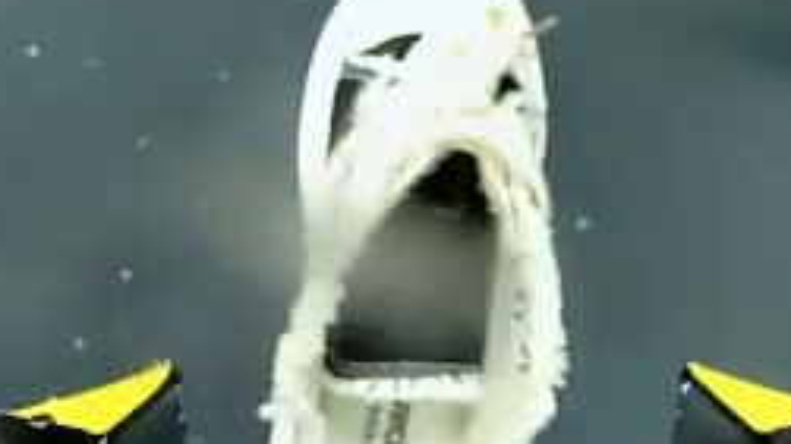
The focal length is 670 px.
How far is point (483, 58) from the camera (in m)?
0.224
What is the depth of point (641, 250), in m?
0.320
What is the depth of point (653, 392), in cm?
31.5
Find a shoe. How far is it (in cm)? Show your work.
Location: (423, 347)
Endpoints: (308, 264), (559, 293)
Size in pixels = √((559 - 308)² + (293 - 264)²) = 253 px
Actual size ≈ 7.6 cm
Depth = focal length · actual size / size in pixels = 670 · 7.6 / 253 = 20.1 cm
